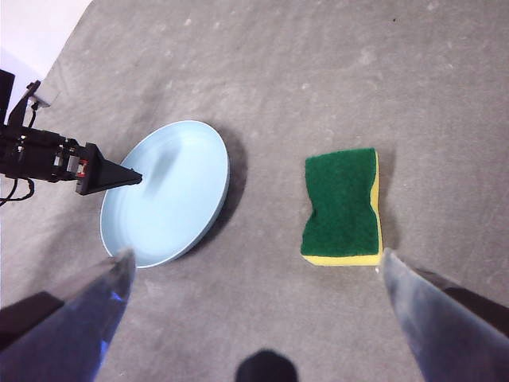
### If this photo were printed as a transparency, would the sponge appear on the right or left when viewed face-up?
right

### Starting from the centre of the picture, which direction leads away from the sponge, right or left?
left

